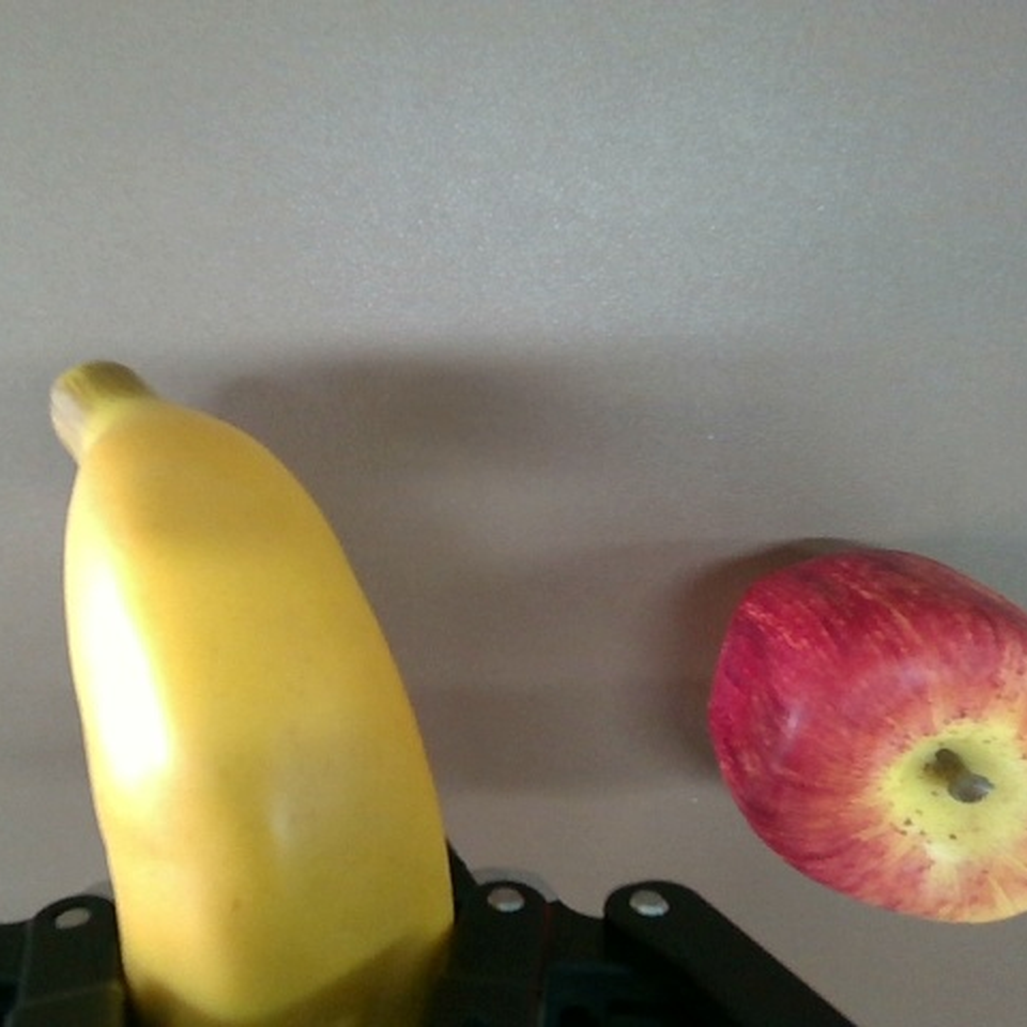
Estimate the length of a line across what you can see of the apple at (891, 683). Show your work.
Actual size: about 6.8 cm
Edge pixels: (891, 553), (891, 908)
Size in pixels = 908 - 553 = 355 px
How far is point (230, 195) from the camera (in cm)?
18.4
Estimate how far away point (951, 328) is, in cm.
18.0
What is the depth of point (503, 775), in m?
0.215
